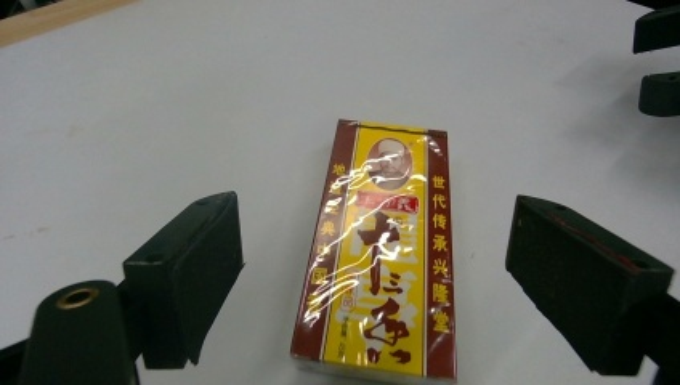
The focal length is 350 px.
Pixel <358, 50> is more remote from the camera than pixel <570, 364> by 12.1 centimetres.
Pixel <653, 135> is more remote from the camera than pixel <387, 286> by 8.2 centimetres.
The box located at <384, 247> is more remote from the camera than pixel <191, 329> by 7.6 centimetres.
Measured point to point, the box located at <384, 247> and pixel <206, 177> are 10.9 centimetres apart.
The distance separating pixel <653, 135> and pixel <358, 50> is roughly 20.2 centimetres.
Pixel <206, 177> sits 19.3 centimetres from the camera.
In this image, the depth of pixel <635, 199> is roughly 18.9 centimetres.
